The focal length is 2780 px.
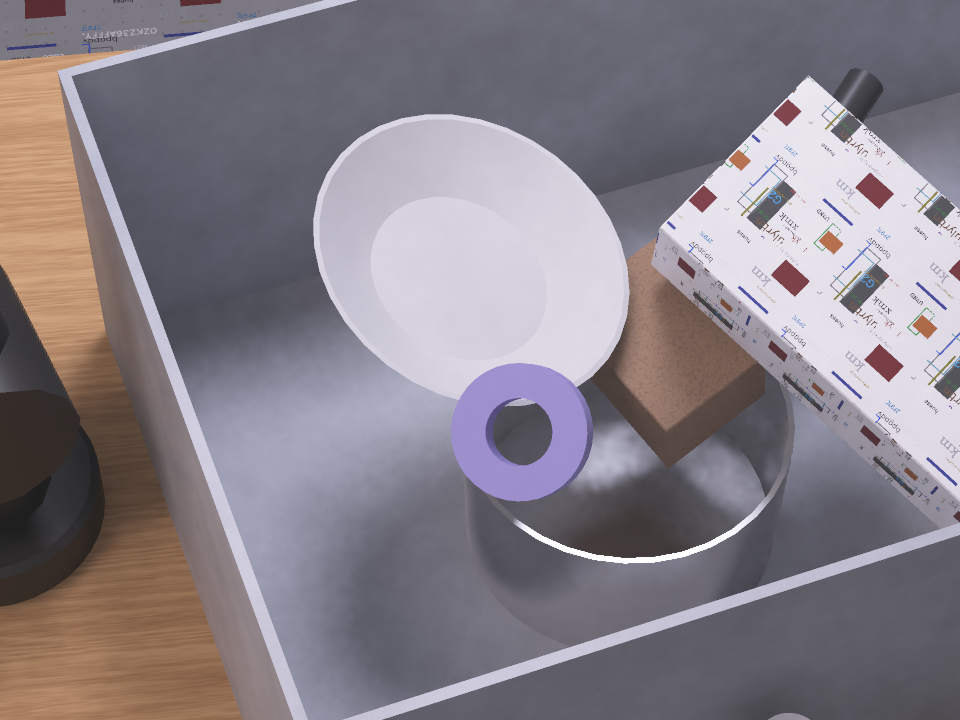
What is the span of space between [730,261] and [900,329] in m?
0.086

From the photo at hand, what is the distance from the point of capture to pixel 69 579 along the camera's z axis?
1474 mm

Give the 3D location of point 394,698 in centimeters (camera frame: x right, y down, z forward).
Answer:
(-4.4, 17.4, 142.9)

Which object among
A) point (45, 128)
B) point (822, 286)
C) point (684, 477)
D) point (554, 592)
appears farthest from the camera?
point (45, 128)

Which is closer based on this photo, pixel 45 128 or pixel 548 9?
pixel 548 9

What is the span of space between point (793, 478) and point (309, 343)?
0.280 meters

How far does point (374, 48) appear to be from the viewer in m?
1.451

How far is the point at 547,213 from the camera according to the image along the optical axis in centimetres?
141.9

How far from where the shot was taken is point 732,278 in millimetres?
1323

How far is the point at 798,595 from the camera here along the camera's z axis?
1.223 metres

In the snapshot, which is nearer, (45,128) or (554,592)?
(554,592)

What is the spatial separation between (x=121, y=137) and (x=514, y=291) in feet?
0.725

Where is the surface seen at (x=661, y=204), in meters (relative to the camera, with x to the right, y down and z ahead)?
(0.105, -0.090, 1.617)

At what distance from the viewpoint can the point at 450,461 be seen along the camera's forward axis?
1513 millimetres

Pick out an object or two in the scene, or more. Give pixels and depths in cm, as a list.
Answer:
- plate [469,254]: 140.0 cm

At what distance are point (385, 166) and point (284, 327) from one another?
0.655 ft

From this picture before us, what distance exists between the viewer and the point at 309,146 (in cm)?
149.5

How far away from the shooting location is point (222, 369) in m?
1.549
